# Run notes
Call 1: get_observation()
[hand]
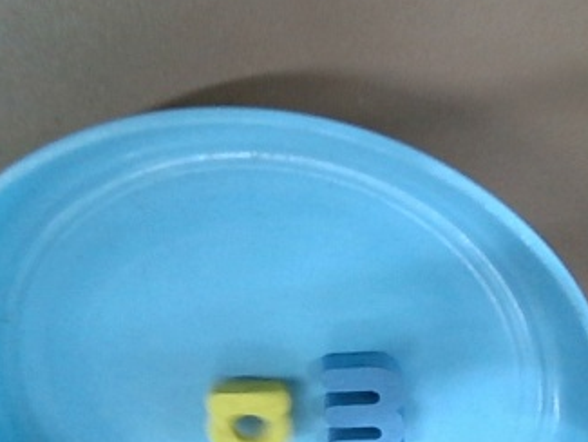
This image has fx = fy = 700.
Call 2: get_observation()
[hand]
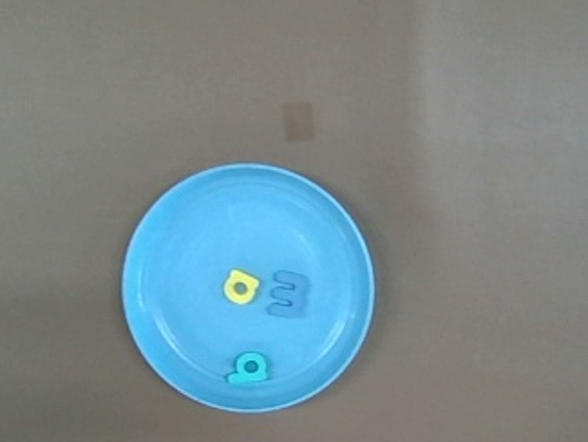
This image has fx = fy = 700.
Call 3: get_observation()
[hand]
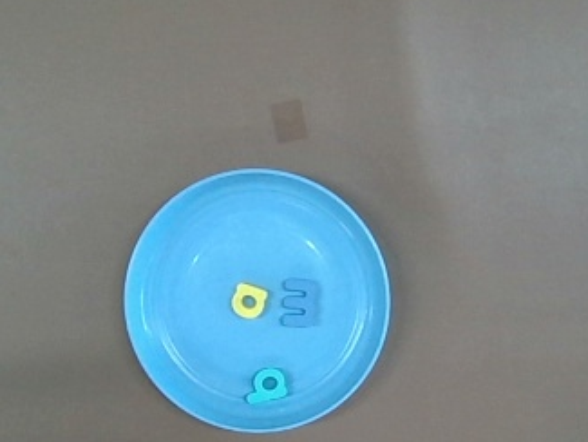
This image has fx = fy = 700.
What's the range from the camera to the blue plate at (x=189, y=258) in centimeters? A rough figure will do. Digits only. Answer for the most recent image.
54
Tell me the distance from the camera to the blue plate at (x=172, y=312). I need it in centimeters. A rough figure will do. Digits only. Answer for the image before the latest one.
57
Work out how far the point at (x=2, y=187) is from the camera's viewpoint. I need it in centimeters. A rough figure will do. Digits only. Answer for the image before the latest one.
58
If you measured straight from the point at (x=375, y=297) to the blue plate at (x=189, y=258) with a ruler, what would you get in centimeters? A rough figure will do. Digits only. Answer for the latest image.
15
